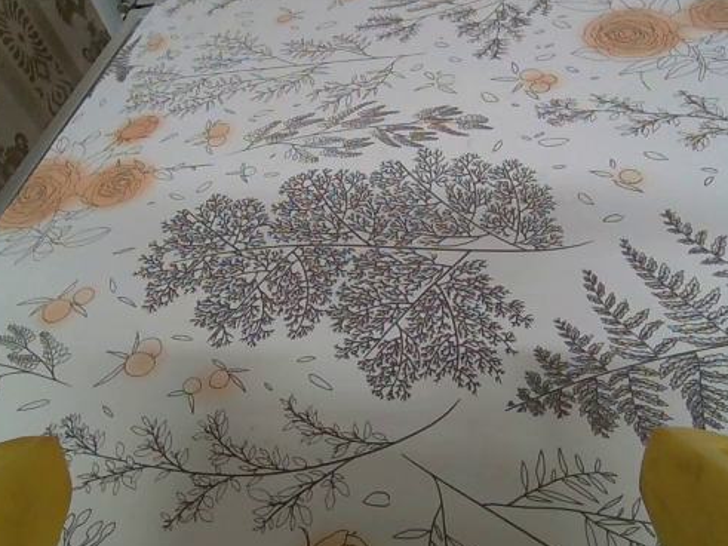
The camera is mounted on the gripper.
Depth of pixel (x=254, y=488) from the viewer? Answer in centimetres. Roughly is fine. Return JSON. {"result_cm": 16}
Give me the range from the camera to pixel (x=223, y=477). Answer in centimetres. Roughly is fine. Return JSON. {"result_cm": 16}
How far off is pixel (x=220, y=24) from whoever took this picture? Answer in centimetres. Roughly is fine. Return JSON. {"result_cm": 33}
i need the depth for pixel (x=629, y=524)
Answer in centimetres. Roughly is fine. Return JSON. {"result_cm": 14}
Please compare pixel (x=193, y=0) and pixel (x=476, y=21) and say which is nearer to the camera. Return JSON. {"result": "pixel (x=476, y=21)"}
